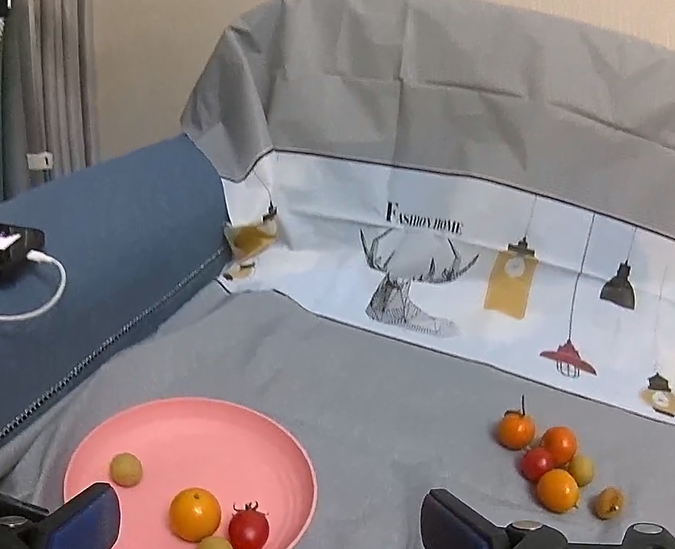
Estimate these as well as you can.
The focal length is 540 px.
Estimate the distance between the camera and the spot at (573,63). 698 mm.
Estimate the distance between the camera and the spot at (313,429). 504 mm.
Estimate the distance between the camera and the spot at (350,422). 521 mm.
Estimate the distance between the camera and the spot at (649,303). 727 mm.
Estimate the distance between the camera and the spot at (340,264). 805 mm.
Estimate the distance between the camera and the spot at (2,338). 375 mm.
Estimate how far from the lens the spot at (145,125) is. 1111 mm.
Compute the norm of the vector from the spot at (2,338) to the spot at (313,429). 294 mm.
